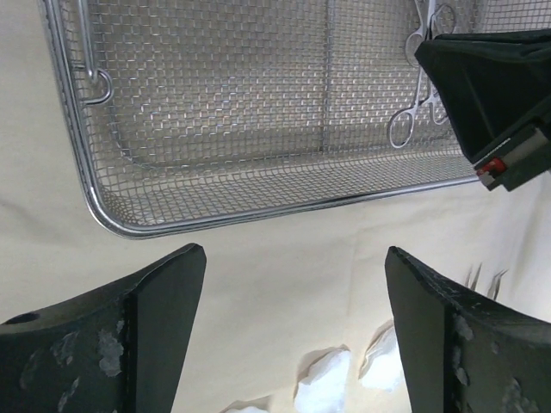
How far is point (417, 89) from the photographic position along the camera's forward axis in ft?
1.04

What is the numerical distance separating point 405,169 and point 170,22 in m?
0.20

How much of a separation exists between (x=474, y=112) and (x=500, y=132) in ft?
0.07

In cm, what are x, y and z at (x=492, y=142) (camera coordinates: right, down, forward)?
(11.4, -3.4, 18.5)

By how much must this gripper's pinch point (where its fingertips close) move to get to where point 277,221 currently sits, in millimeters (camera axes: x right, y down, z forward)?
(-5, -6, 154)

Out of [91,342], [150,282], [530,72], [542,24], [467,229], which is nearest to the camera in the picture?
[91,342]

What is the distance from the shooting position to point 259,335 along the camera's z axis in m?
0.34

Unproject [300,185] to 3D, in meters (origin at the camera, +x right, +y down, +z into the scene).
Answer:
(0.018, -0.015, 0.266)

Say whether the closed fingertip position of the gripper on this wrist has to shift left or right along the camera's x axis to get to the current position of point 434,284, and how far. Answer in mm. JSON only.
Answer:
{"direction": "right", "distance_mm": 35}

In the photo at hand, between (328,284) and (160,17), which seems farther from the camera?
(328,284)

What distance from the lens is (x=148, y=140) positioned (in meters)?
0.24

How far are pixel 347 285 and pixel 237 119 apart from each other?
0.20m

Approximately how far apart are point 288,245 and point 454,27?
0.785 feet

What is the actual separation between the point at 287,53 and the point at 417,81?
0.13 m

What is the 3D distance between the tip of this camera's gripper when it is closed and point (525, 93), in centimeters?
13.5

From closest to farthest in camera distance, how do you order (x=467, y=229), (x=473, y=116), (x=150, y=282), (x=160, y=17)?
(x=150, y=282)
(x=473, y=116)
(x=160, y=17)
(x=467, y=229)

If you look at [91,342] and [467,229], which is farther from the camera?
[467,229]

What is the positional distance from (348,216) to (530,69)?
0.19 metres

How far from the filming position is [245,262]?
0.30 meters

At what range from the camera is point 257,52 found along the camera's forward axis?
25.3 centimetres

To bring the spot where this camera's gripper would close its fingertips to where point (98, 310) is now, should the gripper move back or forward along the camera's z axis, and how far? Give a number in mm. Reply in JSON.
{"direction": "back", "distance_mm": 65}

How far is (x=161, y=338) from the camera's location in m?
0.11

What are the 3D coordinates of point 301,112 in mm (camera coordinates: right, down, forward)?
(20, -71, 280)

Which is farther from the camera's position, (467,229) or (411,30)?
(467,229)

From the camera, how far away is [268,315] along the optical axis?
33.1 cm

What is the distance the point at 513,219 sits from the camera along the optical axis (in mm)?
449

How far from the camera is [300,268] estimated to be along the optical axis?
1.076ft
